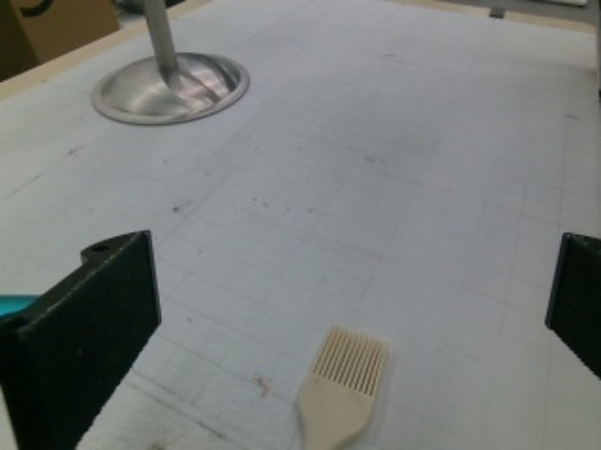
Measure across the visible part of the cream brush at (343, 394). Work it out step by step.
True span: about 3.3 cm
Endpoints: (304, 381), (375, 405)
Apparent span = sqrt((375 - 304)^2 + (405 - 381)^2) = 75 px
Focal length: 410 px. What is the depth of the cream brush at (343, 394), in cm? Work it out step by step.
Distance from the camera = focal length * true span / apparent span = 410 * 3.3 / 75 = 18.0 cm
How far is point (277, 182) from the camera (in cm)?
29.3
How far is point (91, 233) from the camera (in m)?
0.255
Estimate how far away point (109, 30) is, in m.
1.805
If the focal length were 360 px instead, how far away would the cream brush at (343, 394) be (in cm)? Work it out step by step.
Distance from the camera = focal length * true span / apparent span = 360 * 3.3 / 75 = 15.8 cm
